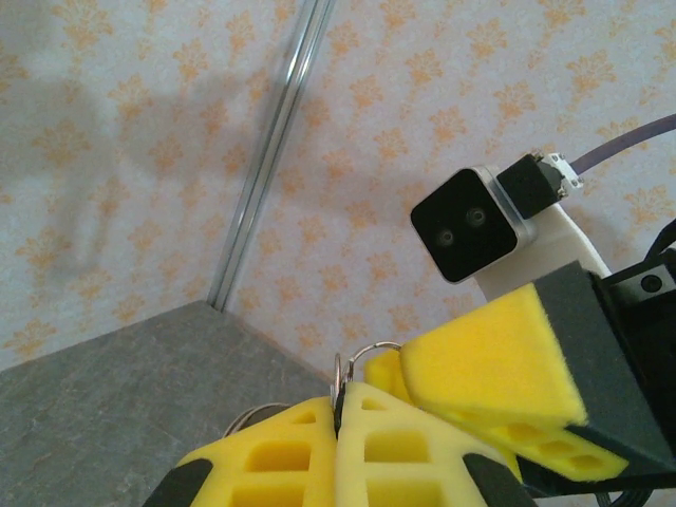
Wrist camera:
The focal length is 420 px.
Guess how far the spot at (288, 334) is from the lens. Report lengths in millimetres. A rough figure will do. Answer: 798 millimetres.
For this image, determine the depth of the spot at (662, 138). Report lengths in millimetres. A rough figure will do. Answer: 521 millimetres.
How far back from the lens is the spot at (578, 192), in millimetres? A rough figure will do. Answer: 568 millimetres.
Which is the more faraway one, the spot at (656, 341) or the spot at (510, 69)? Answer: The spot at (510, 69).
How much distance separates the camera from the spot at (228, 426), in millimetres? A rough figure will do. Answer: 551 millimetres.
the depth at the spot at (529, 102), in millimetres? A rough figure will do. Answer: 575 millimetres.
